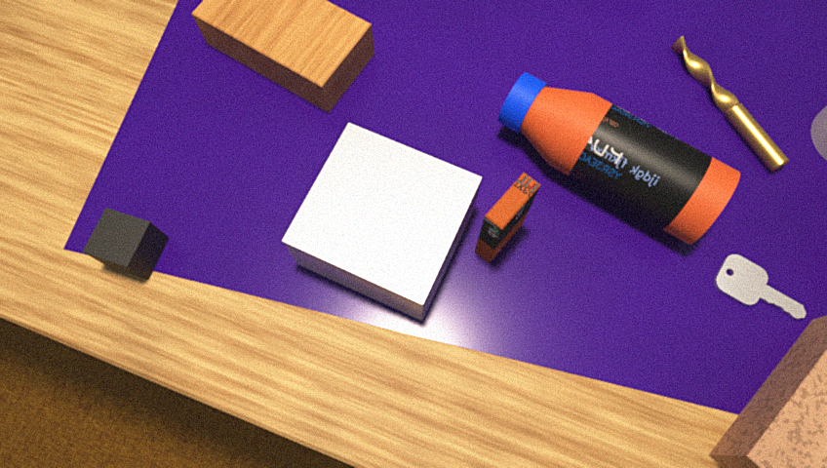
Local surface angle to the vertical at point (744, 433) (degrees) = 0°
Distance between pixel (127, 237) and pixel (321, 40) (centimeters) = 14.6 centimetres
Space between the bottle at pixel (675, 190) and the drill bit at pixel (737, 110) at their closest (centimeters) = 3.6 centimetres
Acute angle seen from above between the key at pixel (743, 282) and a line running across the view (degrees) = 34°
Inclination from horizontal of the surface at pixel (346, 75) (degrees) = 90°
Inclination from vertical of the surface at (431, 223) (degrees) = 90°
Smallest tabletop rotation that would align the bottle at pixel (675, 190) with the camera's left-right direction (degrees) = 34°
